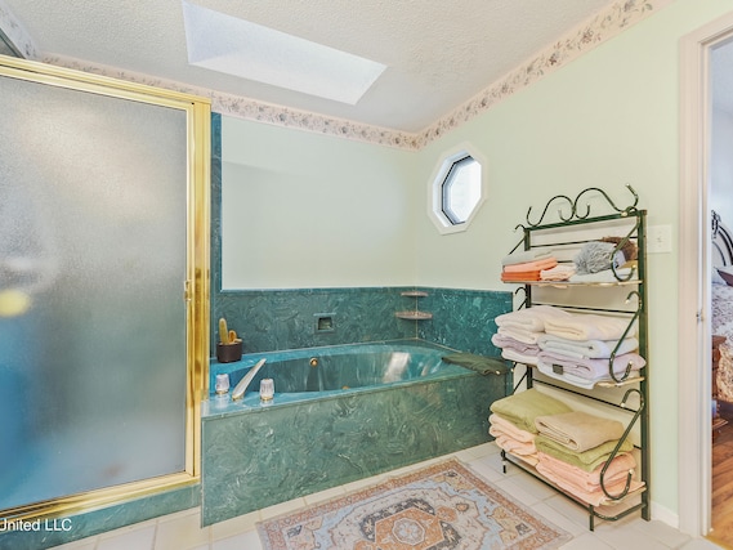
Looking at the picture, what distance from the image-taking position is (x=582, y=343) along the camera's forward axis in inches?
54.8

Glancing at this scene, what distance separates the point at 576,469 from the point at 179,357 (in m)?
1.85

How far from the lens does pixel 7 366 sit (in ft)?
4.27

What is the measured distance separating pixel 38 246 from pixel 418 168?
2.82 meters

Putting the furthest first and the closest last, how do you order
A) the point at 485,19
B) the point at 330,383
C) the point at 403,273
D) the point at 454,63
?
the point at 403,273 > the point at 330,383 > the point at 454,63 > the point at 485,19

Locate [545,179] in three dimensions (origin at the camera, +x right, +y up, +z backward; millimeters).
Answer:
(1100, 585, -2002)

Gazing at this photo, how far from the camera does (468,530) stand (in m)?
1.39

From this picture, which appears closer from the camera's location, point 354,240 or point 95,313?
point 95,313

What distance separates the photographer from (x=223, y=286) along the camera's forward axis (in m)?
2.54

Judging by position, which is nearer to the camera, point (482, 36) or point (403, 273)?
point (482, 36)

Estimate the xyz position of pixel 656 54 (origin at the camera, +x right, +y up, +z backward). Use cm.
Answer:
(131, 100, -147)

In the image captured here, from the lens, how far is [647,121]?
151 centimetres

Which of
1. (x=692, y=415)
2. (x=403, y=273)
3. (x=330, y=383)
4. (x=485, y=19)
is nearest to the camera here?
(x=692, y=415)

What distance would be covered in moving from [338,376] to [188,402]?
1256 mm

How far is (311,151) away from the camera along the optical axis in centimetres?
281

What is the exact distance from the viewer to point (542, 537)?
53.0 inches

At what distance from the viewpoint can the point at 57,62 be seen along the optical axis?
81.1 inches

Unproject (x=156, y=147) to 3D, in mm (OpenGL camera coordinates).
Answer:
(-938, 570, -1484)

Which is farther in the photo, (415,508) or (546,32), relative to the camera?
(546,32)

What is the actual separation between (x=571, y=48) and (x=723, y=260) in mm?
2740

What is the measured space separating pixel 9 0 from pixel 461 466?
10.9ft

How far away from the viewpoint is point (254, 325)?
2607mm

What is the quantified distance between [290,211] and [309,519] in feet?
6.89
